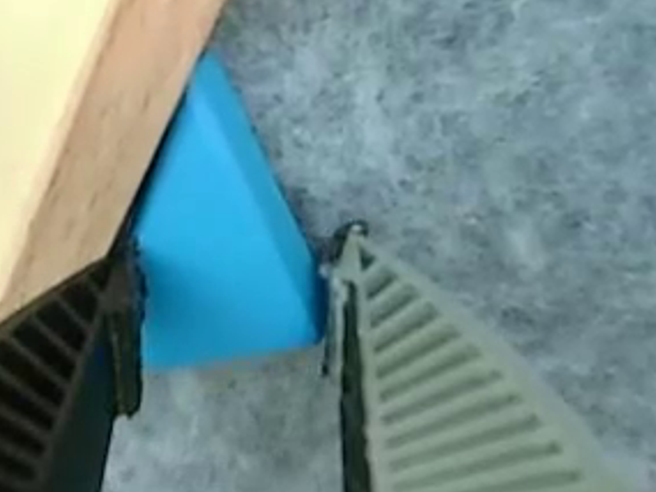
<question>From the camera's viewpoint, is the point at (x=475, y=417) closer in than the point at (x=148, y=242)? True or false?</question>
<answer>True</answer>
<question>what depth is the point at (x=192, y=201) at
(Unit: cm) Roughly is fine.</question>
<answer>12 centimeters</answer>
<question>What's the range from the camera to the point at (x=519, y=277), in cm? Roughly is fine.</question>
<answer>13 centimeters</answer>
<question>What distance separates the point at (x=217, y=339) from the point at (x=624, y=129), in cm? Roughly is fine.</question>
<answer>5 centimeters</answer>
<question>Report the depth value at the point at (x=217, y=339). (Unit: cm) Roughly is fine.</question>
<answer>13 centimeters</answer>
<question>So how far away from us is the point at (x=606, y=74) in this picture, in cm? Roughly is fine.</question>
<answer>11 centimeters</answer>
